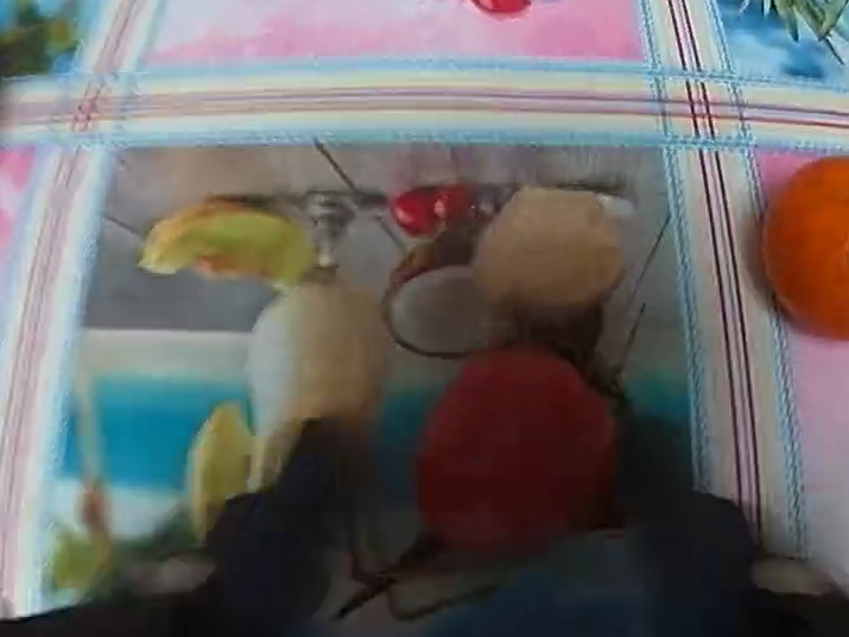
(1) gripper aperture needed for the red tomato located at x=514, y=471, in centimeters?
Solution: Approximately 2.9 cm.
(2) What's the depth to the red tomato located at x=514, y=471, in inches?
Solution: Approximately 4.0 in.
